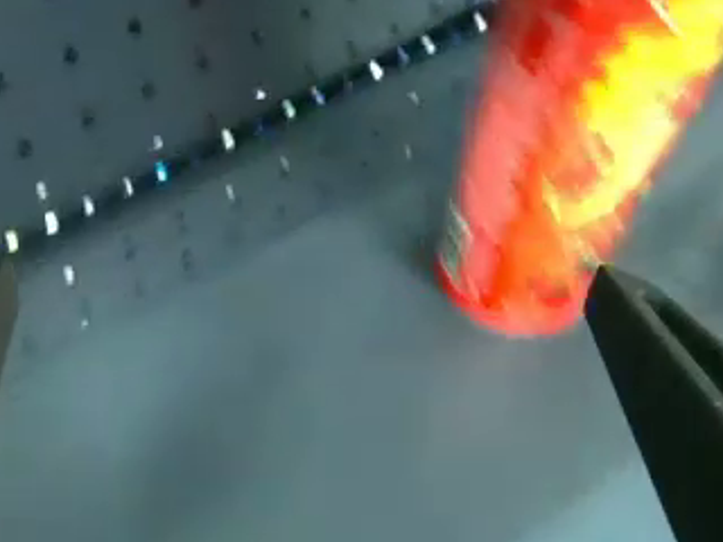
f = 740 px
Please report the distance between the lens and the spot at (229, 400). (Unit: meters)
Maybe 0.250 meters.

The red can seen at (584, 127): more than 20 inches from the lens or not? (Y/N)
N.

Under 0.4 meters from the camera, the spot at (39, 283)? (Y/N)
Y.

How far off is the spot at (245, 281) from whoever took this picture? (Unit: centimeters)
Approximately 28.8 centimeters.

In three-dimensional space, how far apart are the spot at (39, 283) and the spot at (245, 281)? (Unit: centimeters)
About 7.9 centimeters.

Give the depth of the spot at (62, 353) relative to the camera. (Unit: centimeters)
25.1 centimeters.

